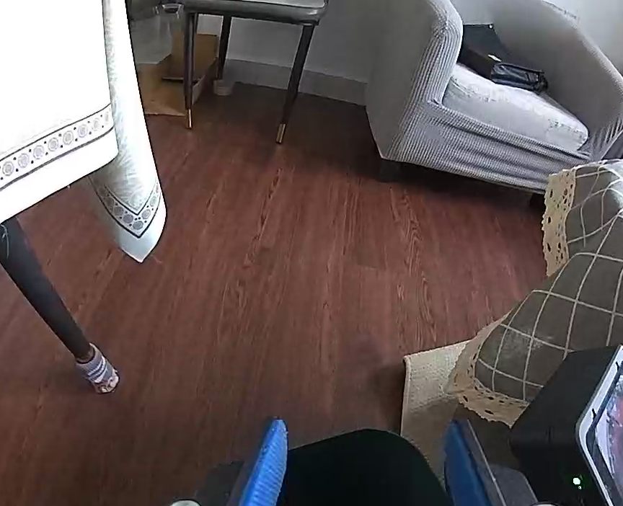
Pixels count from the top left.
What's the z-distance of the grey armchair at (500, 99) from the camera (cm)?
103.0 cm
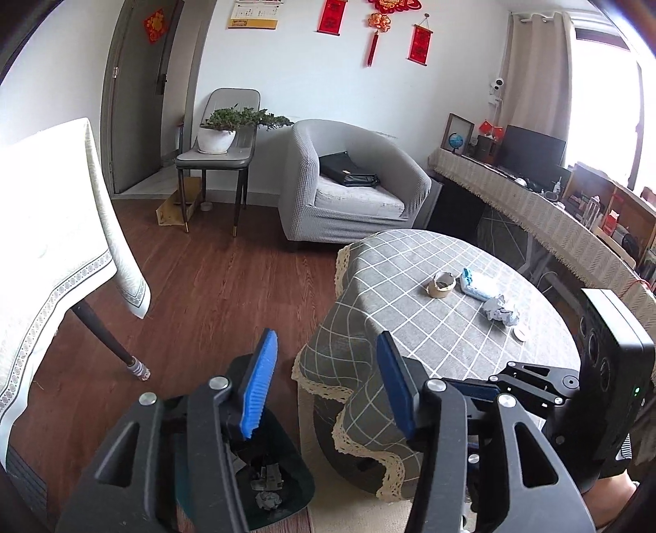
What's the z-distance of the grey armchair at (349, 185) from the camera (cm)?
125.3 cm
